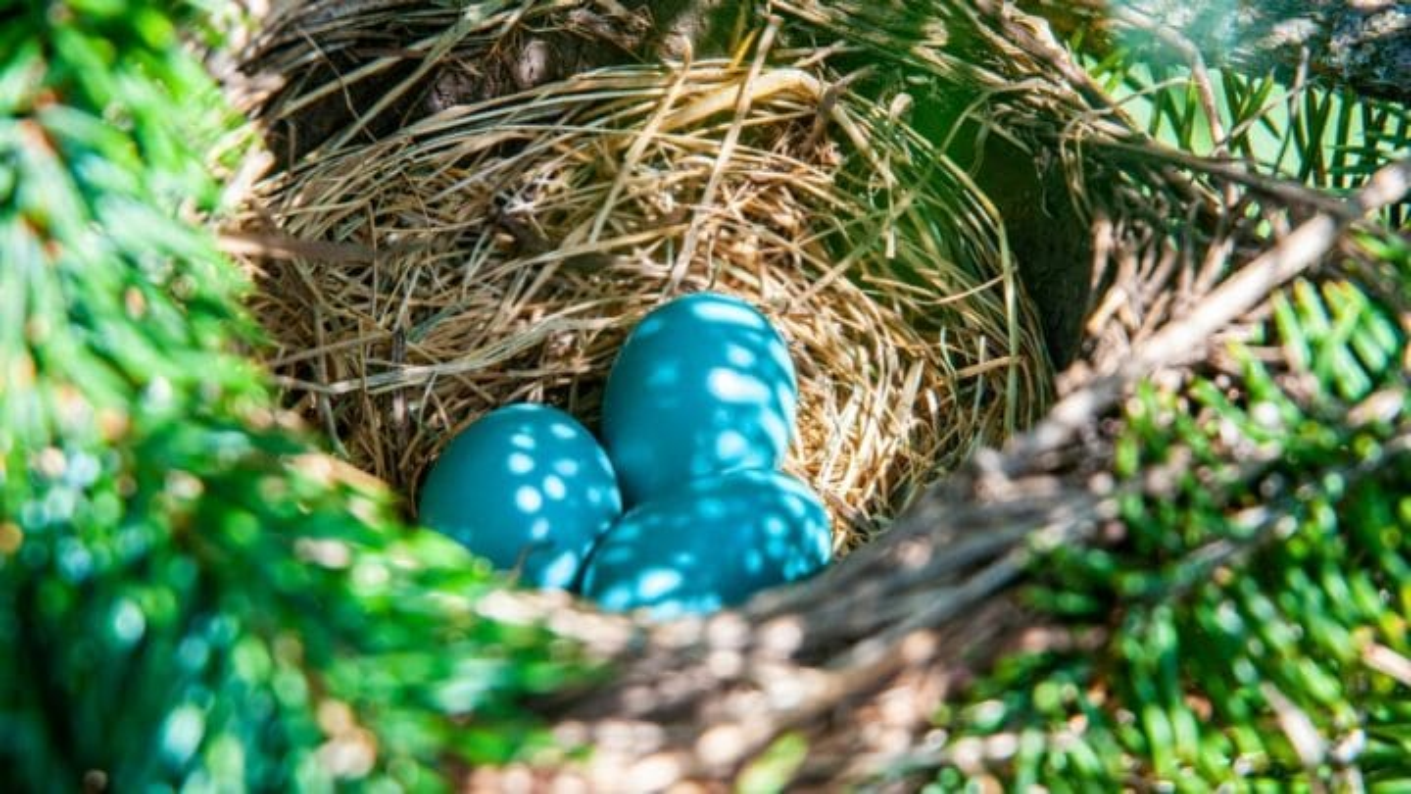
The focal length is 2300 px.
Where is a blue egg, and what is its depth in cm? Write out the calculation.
Location: (710, 545)
Endpoints: (584, 581), (826, 514)
Span in the image = √((826 − 584)² + (581 − 514)²) = 251 px
Actual span ≈ 2.7 cm
Depth = focal length × actual span ÷ span in the image = 2300 × 2.7 ÷ 251 = 24.7 cm
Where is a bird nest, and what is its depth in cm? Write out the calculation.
Location: (633, 232)
Endpoints: (251, 261), (1021, 291)
Span in the image = √((1021 − 251)² + (291 − 261)²) = 771 px
Actual span ≈ 9.7 cm
Depth = focal length × actual span ÷ span in the image = 2300 × 9.7 ÷ 771 = 28.9 cm
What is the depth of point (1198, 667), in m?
0.210
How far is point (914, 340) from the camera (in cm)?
28.7
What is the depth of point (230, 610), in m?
0.189
